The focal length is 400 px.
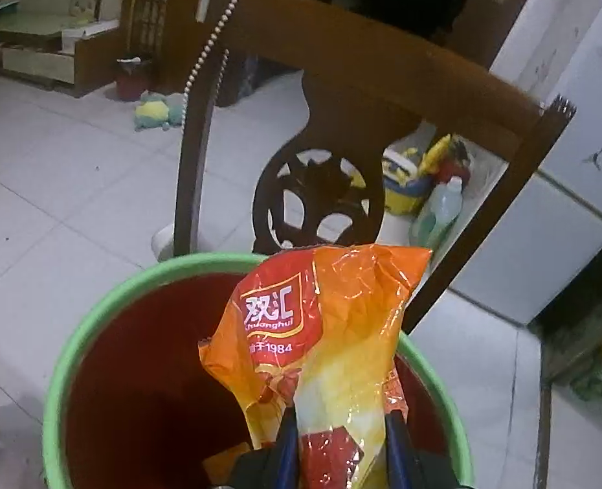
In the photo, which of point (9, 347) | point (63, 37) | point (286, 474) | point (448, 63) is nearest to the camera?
point (286, 474)

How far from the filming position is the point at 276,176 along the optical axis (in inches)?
19.35

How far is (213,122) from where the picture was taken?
6.585ft

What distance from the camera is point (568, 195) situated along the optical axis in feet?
3.530

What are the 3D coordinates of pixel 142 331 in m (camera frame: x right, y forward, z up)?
(-0.105, 0.243, -0.053)

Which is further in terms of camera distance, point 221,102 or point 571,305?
point 221,102

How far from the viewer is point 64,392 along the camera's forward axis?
0.560 feet

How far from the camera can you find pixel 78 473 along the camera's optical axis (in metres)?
0.153

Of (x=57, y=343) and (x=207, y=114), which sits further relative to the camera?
(x=57, y=343)

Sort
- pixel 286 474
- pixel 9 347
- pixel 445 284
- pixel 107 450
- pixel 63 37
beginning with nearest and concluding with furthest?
1. pixel 286 474
2. pixel 107 450
3. pixel 445 284
4. pixel 9 347
5. pixel 63 37

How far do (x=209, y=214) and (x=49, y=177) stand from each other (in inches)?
30.22

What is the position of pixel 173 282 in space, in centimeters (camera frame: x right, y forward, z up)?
(-8.4, 25.2, -2.2)

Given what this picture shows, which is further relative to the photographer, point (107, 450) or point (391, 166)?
point (391, 166)

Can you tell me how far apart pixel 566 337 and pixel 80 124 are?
2.465 meters

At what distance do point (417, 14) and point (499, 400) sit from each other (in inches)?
125.60

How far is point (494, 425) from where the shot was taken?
1.087 m

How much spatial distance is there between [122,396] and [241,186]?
1473mm

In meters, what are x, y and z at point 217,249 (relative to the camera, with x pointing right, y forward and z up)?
(-0.290, 1.366, -0.012)

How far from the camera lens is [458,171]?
153.7 centimetres

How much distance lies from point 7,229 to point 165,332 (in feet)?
4.629

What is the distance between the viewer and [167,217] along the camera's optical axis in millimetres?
1423

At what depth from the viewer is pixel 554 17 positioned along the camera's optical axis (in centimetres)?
116.1

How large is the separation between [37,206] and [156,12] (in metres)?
1.280
